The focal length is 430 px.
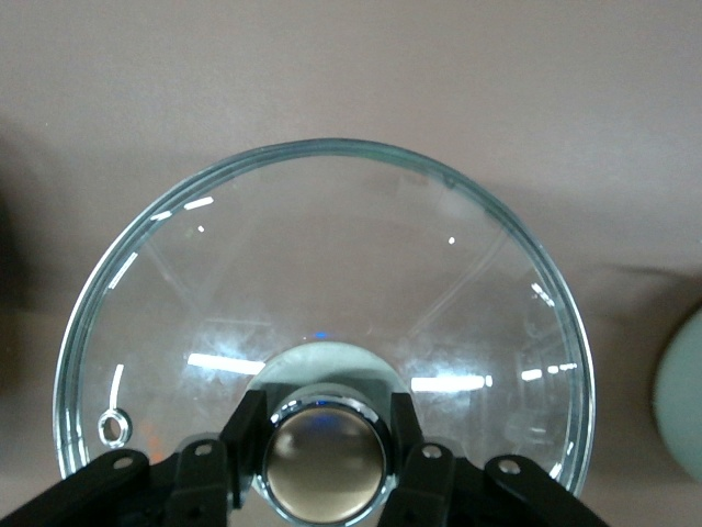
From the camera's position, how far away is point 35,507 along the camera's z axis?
9.0 centimetres

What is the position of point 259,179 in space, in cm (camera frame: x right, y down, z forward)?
(-4.7, -4.4, 21.1)

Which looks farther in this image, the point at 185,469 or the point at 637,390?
the point at 637,390

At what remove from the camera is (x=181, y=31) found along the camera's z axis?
0.38m

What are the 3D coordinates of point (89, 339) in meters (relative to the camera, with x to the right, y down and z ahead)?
(-0.123, 0.033, 0.195)

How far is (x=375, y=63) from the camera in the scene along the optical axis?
0.38 meters

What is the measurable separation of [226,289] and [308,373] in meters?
0.09

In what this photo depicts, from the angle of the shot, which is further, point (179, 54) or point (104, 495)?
point (179, 54)

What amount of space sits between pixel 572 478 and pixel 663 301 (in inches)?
12.46

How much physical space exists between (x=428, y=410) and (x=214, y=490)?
0.512 feet

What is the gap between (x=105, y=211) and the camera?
16.42 inches

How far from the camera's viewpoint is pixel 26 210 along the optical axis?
1.372 ft

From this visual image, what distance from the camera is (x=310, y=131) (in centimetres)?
39.5

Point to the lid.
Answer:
(329, 286)

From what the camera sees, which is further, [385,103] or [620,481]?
[620,481]

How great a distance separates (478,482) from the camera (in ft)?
0.36

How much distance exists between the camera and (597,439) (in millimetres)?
460
